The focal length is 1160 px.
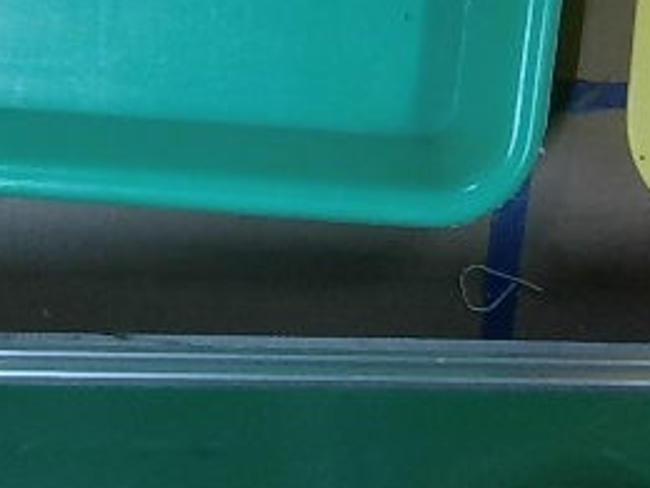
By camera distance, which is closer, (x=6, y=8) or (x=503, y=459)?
(x=503, y=459)

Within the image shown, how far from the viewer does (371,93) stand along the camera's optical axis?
336 mm

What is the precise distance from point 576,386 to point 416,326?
7.7 centimetres

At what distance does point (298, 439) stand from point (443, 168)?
8.7 centimetres

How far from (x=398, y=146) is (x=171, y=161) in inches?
2.59

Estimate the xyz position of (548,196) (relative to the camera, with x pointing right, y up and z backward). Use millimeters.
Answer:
(66, 14, -348)

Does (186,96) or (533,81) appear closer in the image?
(533,81)

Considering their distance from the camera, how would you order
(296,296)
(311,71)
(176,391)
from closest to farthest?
1. (176,391)
2. (311,71)
3. (296,296)

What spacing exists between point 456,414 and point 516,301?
74 mm

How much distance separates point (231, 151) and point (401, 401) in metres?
0.088

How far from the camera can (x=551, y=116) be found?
1.117 feet

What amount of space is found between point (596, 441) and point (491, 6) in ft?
0.389

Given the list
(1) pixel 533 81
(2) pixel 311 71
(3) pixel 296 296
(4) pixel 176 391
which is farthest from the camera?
(3) pixel 296 296

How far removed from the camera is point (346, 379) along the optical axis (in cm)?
29.1

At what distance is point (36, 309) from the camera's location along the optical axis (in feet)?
1.169

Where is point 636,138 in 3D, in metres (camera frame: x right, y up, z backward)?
(0.082, 0.028, -0.312)

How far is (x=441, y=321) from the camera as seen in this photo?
1.180 ft

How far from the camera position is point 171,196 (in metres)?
0.319

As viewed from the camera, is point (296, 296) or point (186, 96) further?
point (296, 296)

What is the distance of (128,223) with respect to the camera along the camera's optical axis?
0.348 m

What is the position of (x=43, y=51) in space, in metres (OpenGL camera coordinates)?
(-0.081, 0.056, -0.330)

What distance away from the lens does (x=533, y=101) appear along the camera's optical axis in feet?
1.027

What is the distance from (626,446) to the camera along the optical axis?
296 mm
